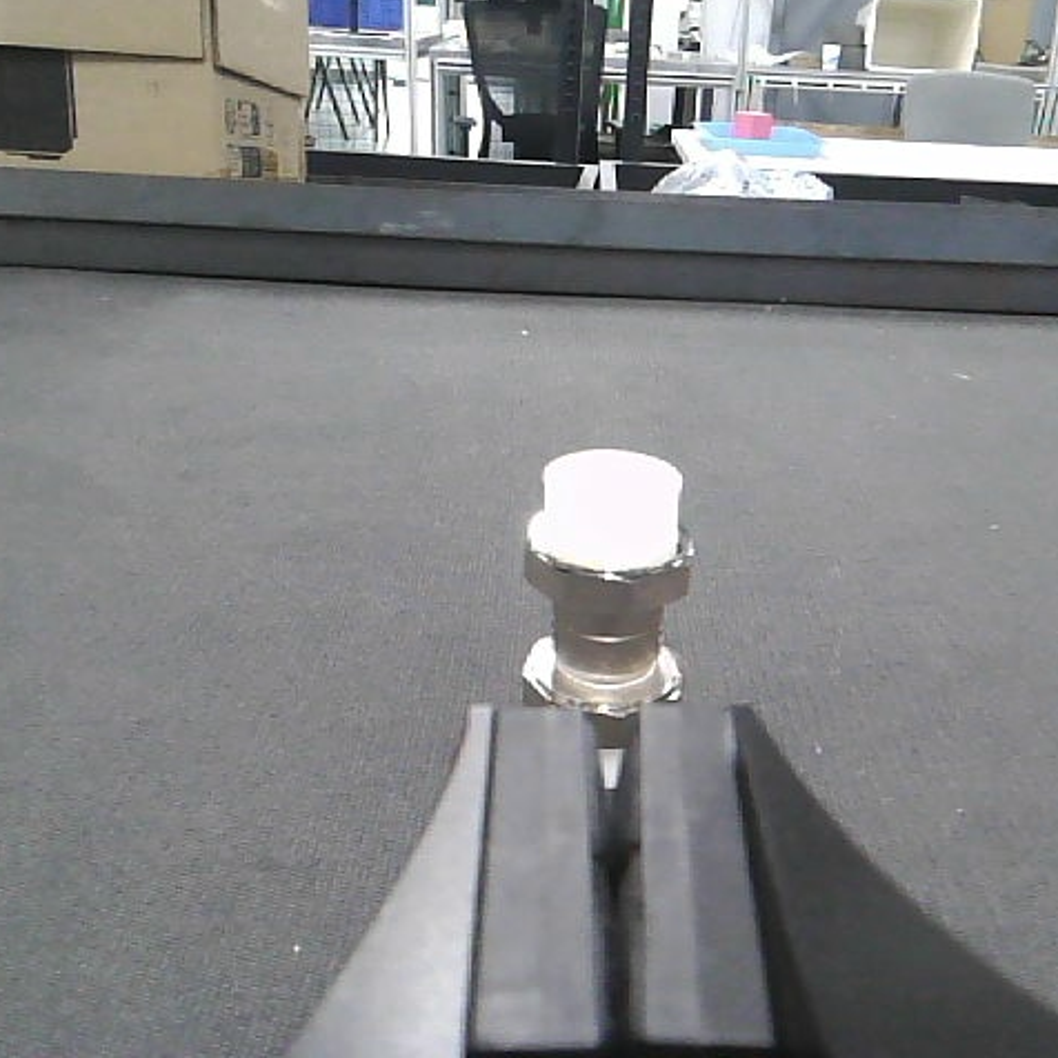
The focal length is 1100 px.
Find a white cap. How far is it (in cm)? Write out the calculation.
Pixel: (607, 518)
Endpoints: (544, 505), (675, 515)
Size in the image = sqrt((675 - 544)^2 + (515 - 505)^2) = 131 px
Physical size: about 3.7 cm
Depth = focal length * physical size / size in the image = 1100 * 3.7 / 131 = 31.1 cm
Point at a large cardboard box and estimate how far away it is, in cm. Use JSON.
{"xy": [105, 81], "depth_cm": 87.9}
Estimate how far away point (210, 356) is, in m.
0.726
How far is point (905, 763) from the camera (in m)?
0.370
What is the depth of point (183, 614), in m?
0.437
